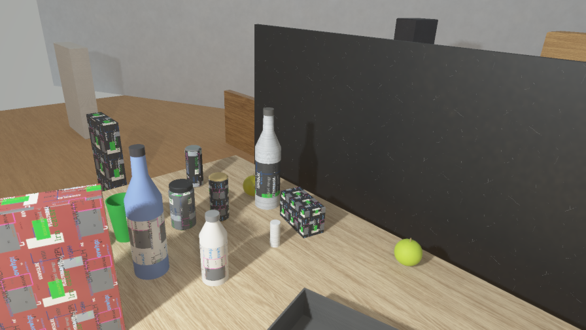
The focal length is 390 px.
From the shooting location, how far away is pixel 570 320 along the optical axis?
0.880 m

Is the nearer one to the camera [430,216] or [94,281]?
[94,281]

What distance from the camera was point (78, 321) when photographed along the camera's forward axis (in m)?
0.672

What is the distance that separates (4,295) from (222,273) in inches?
15.03

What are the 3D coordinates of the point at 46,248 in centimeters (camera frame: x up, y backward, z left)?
(-13.0, -60.2, 38.5)

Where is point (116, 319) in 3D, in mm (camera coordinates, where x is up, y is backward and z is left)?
(-281, -705, 322)

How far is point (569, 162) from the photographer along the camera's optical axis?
0.807 metres

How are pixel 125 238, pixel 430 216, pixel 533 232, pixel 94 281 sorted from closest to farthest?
pixel 94 281 < pixel 533 232 < pixel 125 238 < pixel 430 216

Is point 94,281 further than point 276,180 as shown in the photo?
No

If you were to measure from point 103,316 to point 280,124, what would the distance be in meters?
0.929

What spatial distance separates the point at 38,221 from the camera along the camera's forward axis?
0.582 metres

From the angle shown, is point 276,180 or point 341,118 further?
point 341,118

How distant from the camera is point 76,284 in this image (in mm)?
646

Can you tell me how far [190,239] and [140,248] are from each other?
189 mm

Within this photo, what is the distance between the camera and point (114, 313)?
0.698 m

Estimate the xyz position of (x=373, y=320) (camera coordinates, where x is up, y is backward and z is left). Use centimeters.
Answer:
(-27.6, -68.7, -14.4)

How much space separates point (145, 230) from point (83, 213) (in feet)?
0.691

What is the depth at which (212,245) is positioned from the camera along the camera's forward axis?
2.642 ft

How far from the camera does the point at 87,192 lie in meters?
0.627

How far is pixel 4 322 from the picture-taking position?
0.615m

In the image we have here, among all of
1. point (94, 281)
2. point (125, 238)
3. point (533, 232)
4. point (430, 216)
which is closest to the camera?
point (94, 281)

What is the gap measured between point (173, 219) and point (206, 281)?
24.9cm

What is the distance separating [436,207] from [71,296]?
87.7cm
